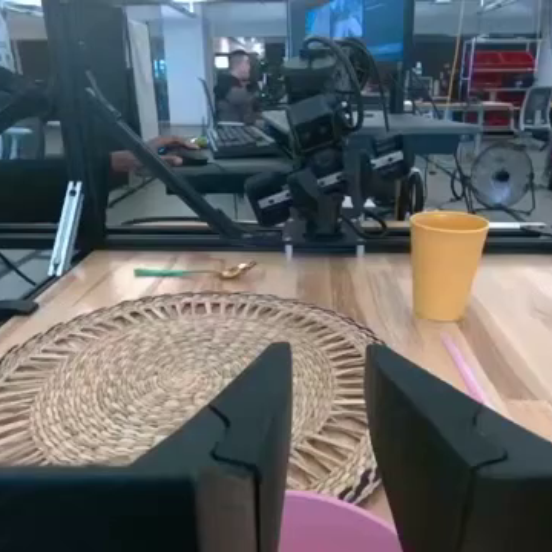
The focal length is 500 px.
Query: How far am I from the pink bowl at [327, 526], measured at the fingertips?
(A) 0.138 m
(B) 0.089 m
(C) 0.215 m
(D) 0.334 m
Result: A
